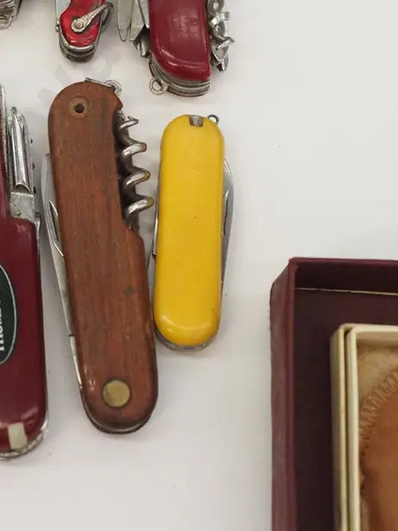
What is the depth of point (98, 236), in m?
0.32
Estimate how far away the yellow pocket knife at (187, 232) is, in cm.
33.0
